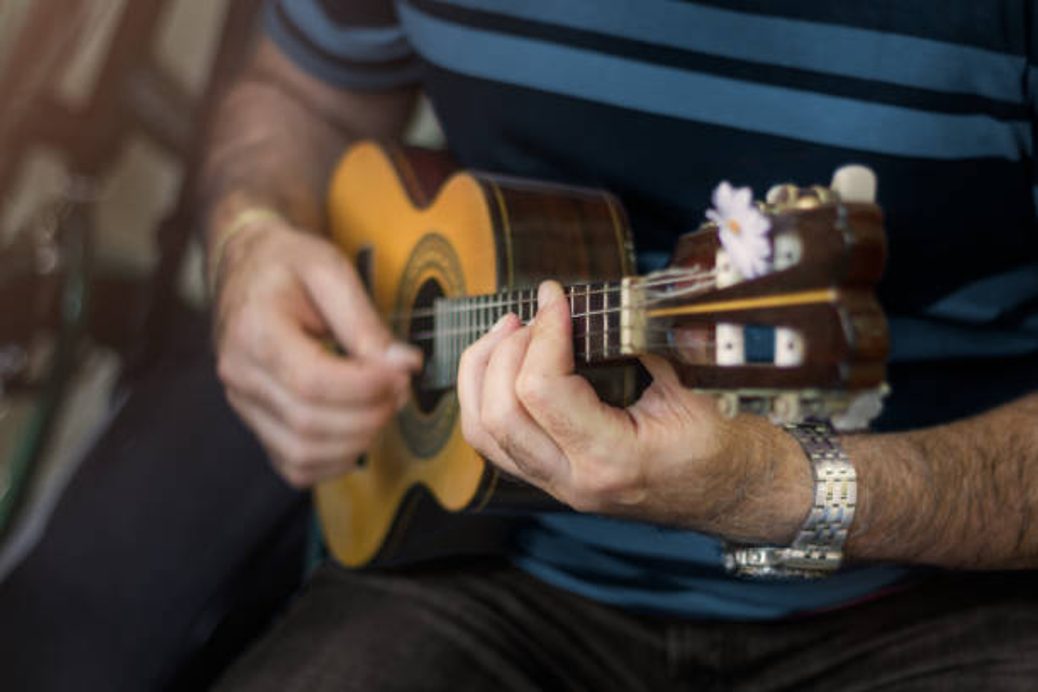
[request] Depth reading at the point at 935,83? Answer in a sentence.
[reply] It's 0.680 meters away.
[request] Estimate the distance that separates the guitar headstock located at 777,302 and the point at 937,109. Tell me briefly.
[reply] Somewhere around 0.222 meters.
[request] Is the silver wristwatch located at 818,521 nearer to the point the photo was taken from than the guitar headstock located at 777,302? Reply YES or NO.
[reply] NO.
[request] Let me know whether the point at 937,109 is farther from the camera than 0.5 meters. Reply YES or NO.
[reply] YES.
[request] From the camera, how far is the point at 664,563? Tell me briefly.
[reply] 0.803 meters or so.
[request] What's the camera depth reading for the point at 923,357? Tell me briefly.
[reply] 0.782 meters.
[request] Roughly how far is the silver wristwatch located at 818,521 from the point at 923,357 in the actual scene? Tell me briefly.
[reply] Roughly 0.173 meters in a straight line.
